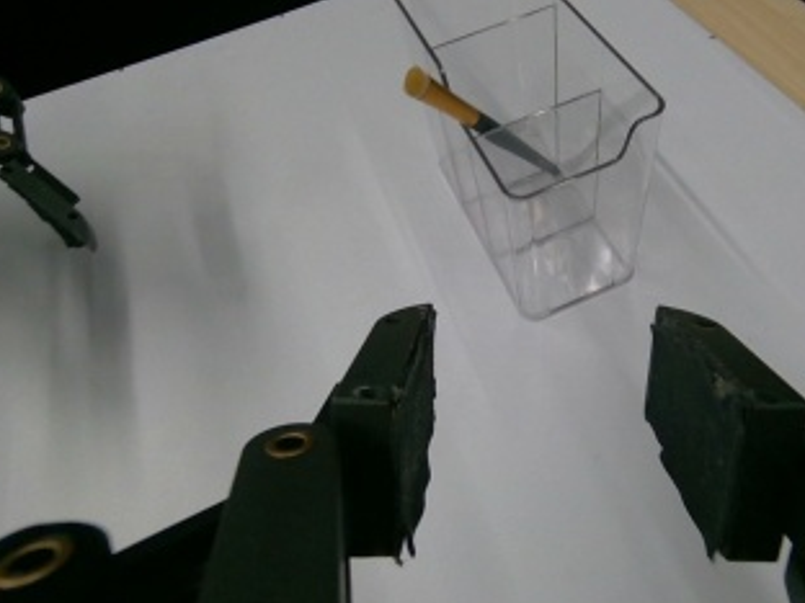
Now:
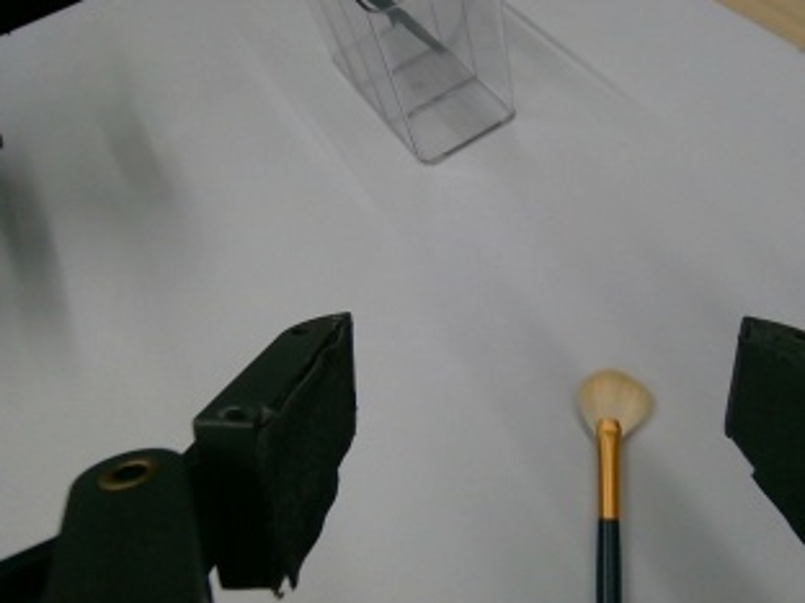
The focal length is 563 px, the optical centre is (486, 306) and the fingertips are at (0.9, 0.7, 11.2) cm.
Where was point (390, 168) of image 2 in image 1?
[487, 311]
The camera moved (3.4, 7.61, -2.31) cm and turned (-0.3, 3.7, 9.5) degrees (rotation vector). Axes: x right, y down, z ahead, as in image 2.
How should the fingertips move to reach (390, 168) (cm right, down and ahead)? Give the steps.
Same point in image 1: (487, 311)
Lens distortion: small
With the camera's turn undone = (487, 311) rotated by (0.3, -3.7, -9.5) degrees = (451, 311)
Disparity in y = 311 - 168 = 143 px
Pixels from centre = 311 - 306 = 5 px
Depth = (focal length · move down - pixels from centre · move ahead) / disparity = (563 · 7.61 - 5 · (-2.31)) / 143 = (4284.43 - (-11.55)) / 143 = 4295.98 / 143 = 30.0 cm
Right of the camera = (x - centre x) · depth / focal length = (390 - 486) · 30.0 / 563 = -5.1 cm
Down from the camera = (y - centre y) · depth / focal length = (168 - 306) · 30.0 / 563 = -7.4 cm
From the fingertips = (right, down, depth) - fingertips = (-5.1, -7.4, 30.0) - (0.9, 0.7, 11.2) = (-6.0, -8.1, 18.8) cm
Between the fingers? no
